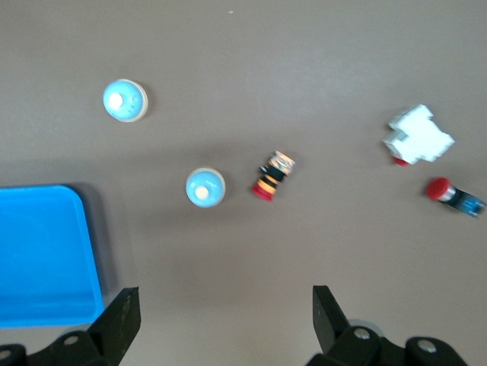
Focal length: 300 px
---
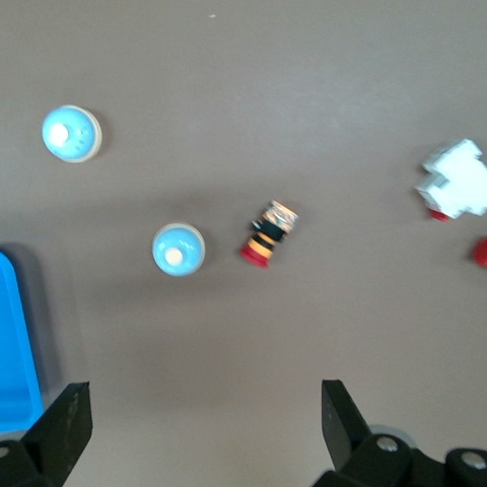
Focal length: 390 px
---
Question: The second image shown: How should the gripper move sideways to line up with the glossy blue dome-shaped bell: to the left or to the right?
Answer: left

